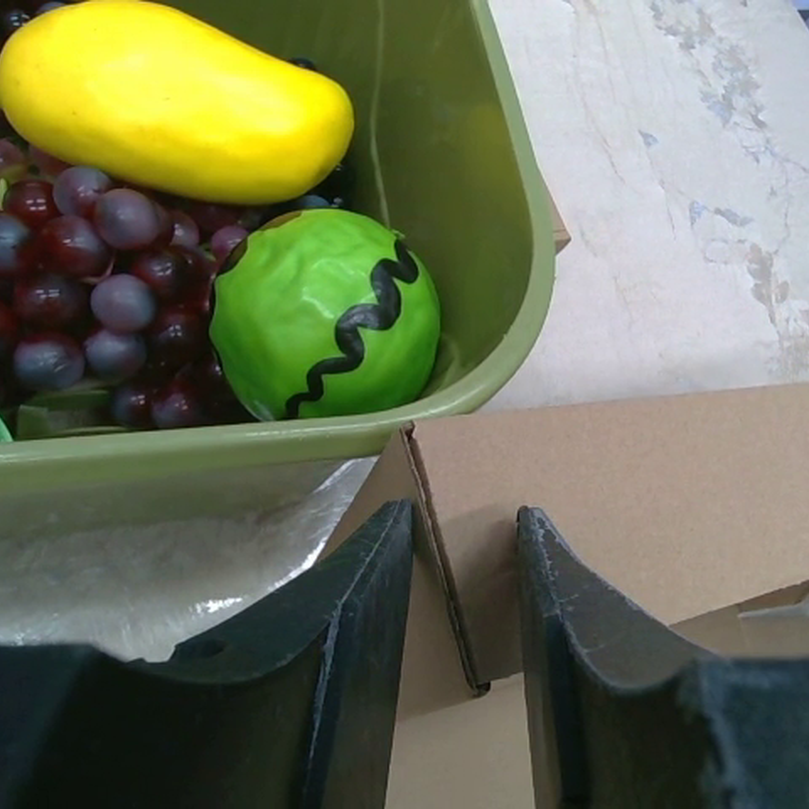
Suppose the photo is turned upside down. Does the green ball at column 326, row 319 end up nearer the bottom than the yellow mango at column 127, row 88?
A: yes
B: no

B

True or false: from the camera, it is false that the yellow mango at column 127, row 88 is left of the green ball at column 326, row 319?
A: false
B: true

A

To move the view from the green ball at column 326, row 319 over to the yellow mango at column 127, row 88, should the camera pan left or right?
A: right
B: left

B

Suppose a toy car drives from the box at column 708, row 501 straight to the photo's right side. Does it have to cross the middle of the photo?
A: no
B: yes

A

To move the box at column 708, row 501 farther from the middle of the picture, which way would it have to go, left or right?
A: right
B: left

A

